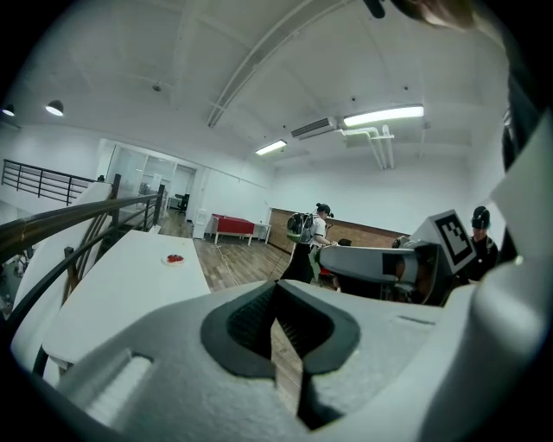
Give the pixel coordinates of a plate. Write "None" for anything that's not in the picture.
x=166, y=261
